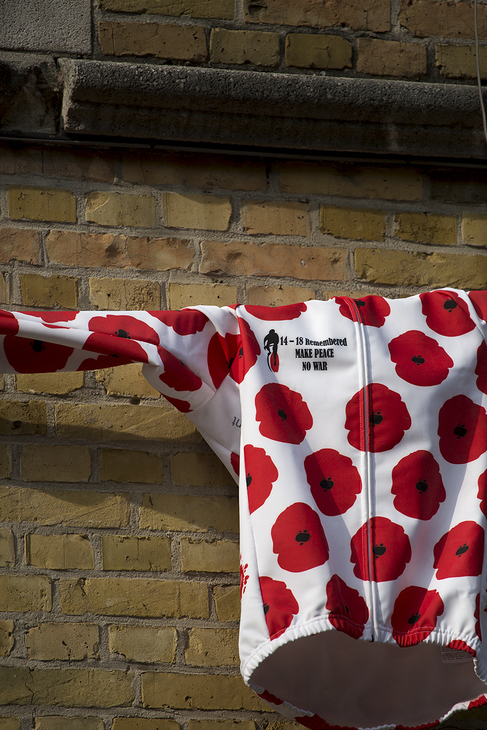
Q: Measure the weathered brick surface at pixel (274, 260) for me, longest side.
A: around 0.20 m
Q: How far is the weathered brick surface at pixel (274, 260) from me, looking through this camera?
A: around 1.23 m
